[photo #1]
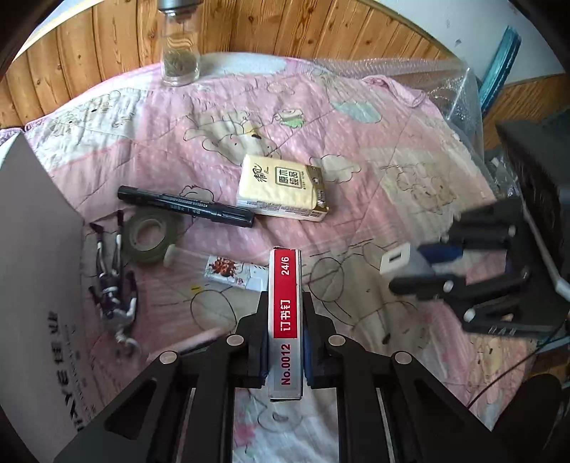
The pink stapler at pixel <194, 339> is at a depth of 0.126 m.
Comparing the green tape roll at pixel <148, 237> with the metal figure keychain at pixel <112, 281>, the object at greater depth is the green tape roll.
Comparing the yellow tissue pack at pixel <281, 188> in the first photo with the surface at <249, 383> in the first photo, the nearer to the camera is the surface at <249, 383> in the first photo.
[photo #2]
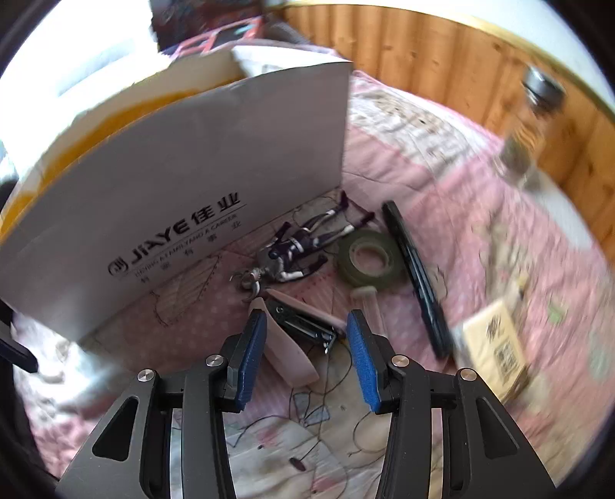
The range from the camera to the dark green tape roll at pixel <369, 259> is 0.182 m.
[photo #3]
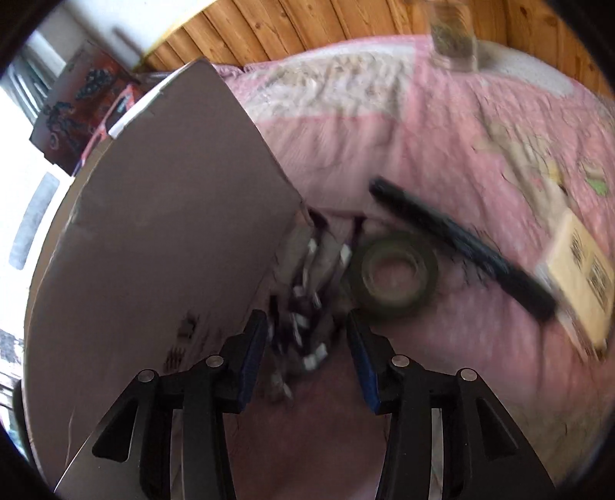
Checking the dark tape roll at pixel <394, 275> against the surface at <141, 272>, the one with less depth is the surface at <141, 272>.
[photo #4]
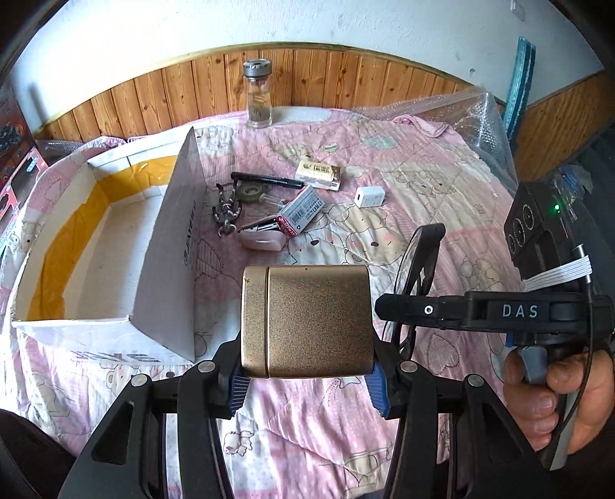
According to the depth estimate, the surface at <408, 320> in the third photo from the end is 0.155 m from the camera.
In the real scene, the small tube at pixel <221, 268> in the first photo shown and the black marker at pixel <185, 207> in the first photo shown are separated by 0.059 m, point to point.
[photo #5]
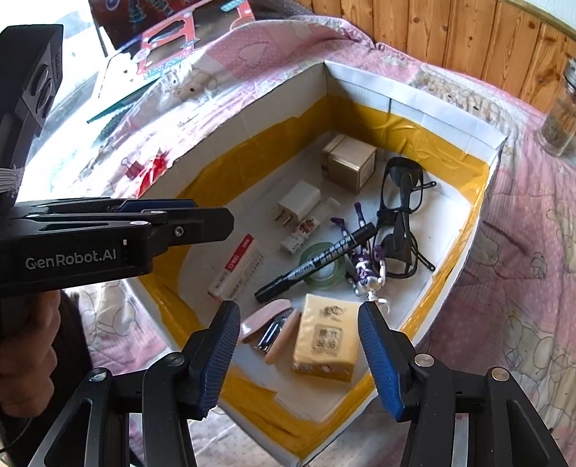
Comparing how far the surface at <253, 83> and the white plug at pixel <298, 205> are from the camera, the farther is the surface at <253, 83>.
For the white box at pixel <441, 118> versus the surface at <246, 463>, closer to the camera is the surface at <246, 463>.
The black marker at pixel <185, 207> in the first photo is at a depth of 0.164 m.
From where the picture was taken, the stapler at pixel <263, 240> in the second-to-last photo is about 0.298 m away.
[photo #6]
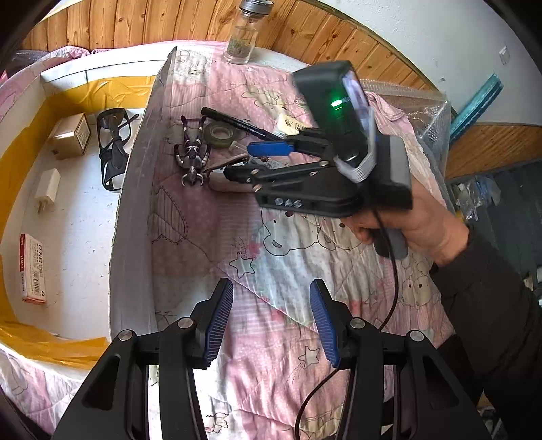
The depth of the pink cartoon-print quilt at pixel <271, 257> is 0.233 m.
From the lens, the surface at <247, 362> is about 0.179 m away.
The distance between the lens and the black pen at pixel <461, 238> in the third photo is 0.104 m.
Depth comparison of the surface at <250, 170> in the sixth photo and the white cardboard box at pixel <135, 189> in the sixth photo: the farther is the surface at <250, 170> in the sixth photo.
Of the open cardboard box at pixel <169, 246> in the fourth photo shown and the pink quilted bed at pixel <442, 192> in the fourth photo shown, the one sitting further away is the pink quilted bed.
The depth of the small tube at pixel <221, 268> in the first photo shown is 0.154 m.
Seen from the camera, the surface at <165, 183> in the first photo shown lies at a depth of 0.181 m.
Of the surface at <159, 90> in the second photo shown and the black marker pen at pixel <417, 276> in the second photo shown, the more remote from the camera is the surface at <159, 90> in the second photo shown.
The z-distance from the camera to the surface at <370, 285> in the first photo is 0.181 m.
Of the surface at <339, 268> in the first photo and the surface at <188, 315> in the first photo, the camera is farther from the surface at <339, 268> in the first photo.
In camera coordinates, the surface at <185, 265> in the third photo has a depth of 0.099 m.
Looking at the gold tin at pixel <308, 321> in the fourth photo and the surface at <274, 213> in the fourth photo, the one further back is the surface at <274, 213> in the fourth photo.
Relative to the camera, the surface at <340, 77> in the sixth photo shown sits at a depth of 0.088 m.
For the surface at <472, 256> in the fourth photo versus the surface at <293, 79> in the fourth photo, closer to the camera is the surface at <472, 256> in the fourth photo.
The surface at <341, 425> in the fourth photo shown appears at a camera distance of 0.189 m.
